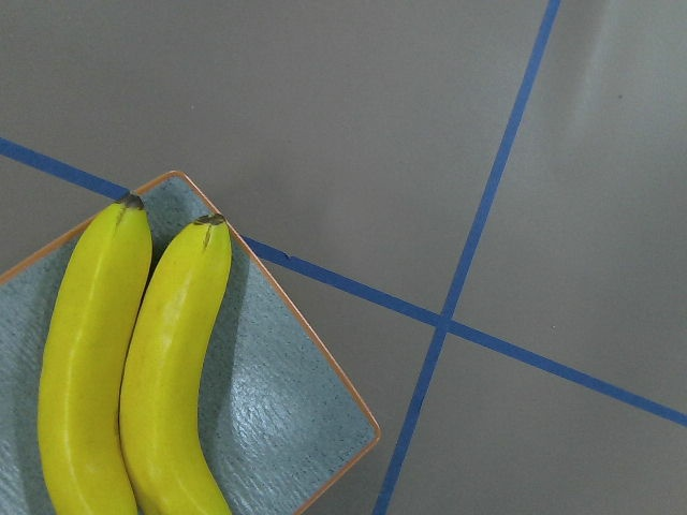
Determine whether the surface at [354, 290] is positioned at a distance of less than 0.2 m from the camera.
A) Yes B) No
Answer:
B
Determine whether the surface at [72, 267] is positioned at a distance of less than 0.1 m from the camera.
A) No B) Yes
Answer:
A
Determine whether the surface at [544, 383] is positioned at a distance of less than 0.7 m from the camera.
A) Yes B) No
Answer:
A
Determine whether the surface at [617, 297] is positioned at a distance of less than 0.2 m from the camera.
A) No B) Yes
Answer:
A
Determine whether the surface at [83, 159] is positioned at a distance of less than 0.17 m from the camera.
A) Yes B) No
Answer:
B
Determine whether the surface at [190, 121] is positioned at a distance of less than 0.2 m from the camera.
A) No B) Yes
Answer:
A
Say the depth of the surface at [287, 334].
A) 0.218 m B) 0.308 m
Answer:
B
